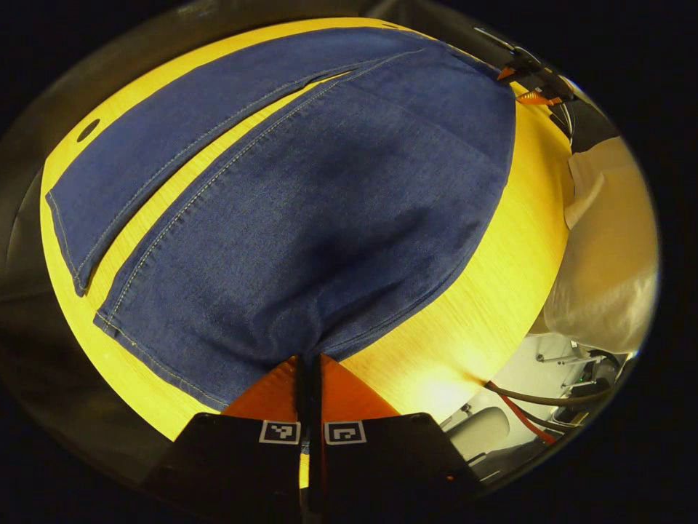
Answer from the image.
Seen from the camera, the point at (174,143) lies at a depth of 0.13 meters.
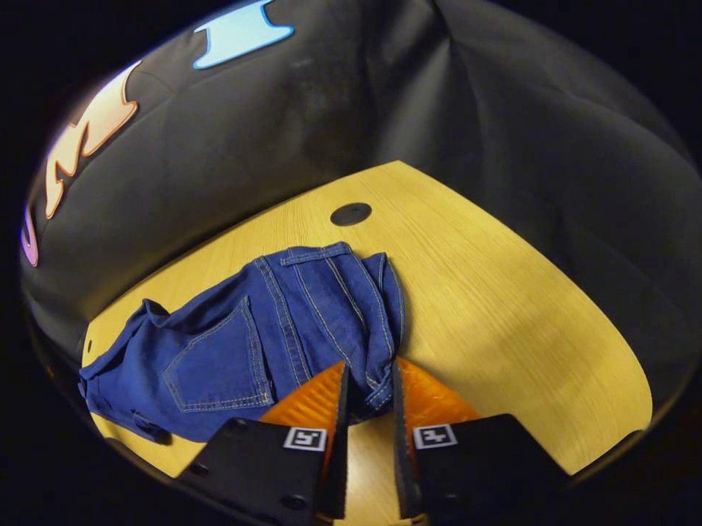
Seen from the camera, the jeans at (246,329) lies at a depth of 0.18 meters.
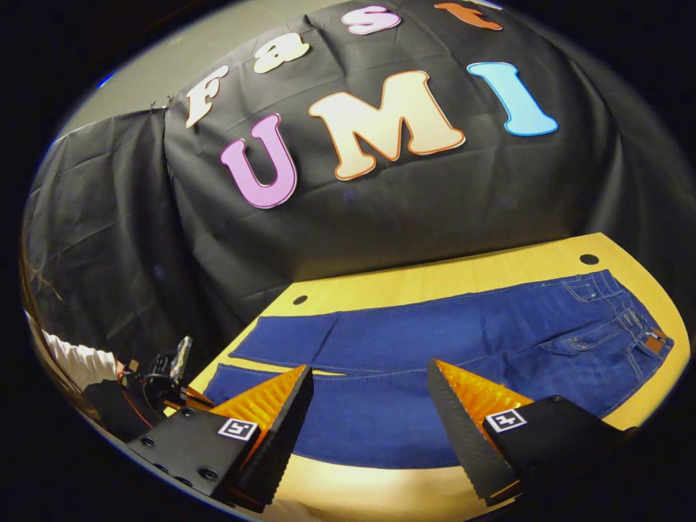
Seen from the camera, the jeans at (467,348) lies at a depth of 0.32 meters.
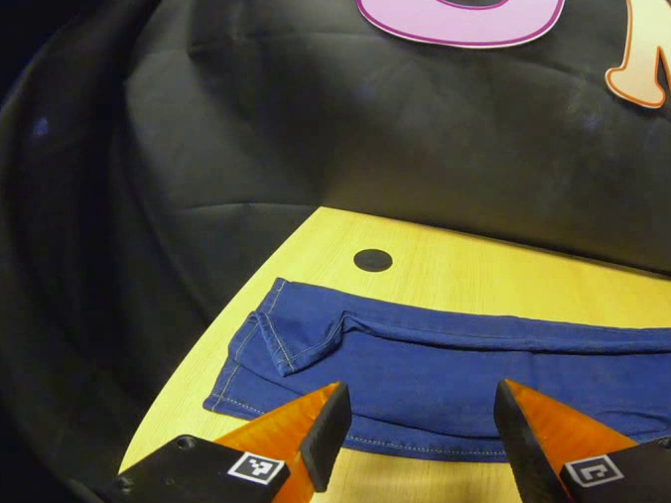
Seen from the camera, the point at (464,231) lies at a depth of 0.51 meters.
